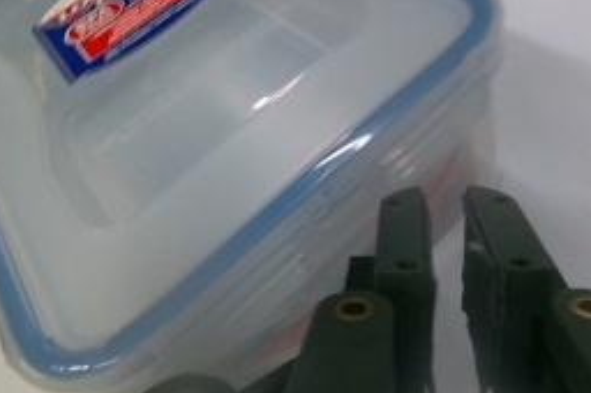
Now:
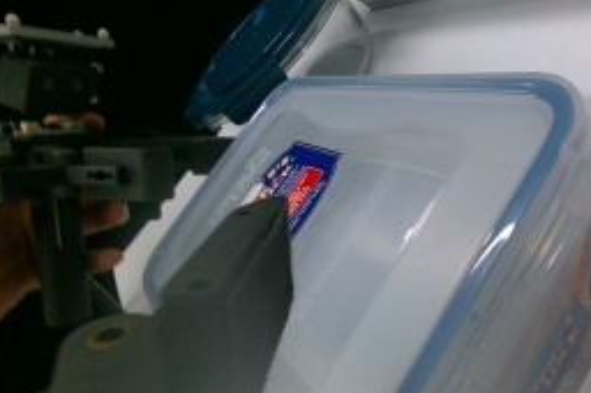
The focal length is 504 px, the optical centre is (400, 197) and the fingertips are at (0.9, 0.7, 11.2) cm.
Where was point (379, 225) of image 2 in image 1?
[237, 77]
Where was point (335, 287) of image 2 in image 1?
[171, 123]
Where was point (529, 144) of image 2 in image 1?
[437, 40]
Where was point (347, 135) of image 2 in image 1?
out of view
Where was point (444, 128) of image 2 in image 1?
out of view
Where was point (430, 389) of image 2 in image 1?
[258, 252]
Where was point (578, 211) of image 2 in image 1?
[459, 123]
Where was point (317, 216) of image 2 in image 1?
[174, 34]
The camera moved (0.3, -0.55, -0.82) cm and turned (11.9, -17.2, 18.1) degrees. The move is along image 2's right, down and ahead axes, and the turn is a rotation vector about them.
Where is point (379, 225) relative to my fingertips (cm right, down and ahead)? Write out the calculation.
Same point in image 1: (237, 77)
Lens distortion: small
Without the rotation = (237, 77) rotated by (-11.9, 17.2, -18.1) degrees = (382, 216)
Shift in y = 216 - 225 = -9 px, too small to triangulate
Depth ≈ 14.1 cm
Right of the camera = (x - centre x) × depth / focal length = (379 - 400) × 14.1 / 504 = -0.6 cm
Down from the camera = (y - centre y) × depth / focal length = (225 - 197) × 14.1 / 504 = 0.8 cm
From the fingertips = (right, down, depth) - fingertips = (-0.6, 0.8, 14.1) - (0.9, 0.7, 11.2) = (-1.5, 0.1, 2.9) cm
Between the fingers? no
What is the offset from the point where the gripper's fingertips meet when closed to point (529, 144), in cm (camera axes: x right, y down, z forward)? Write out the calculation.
Same point in image 1: (437, 40)
Lens distortion: small
Without the rotation = (437, 40) rotated by (-11.9, 17.2, -18.1) degrees = (554, 115)
Shift in y = 115 - 144 = -29 px
Pixels from centre = 115 - 197 = -82 px
Depth = (focal length × move down - pixels from centre × move ahead) / shift = (504 × (-0.55) - (-82) × (-0.82)) / (-29) = (-277.2 - 67.24) / (-29) = -344.44 / (-29) = 11.9 cm
Right of the camera = (x - centre x) × depth / focal length = (529 - 400) × 11.9 / 504 = 3.0 cm
Down from the camera = (y - centre y) × depth / focal length = (144 - 197) × 11.9 / 504 = -1.3 cm
From the fingertips = (right, down, depth) - fingertips = (3.0, -1.3, 11.9) - (0.9, 0.7, 11.2) = (2.1, -2.0, 0.7) cm
Between the fingers? maybe
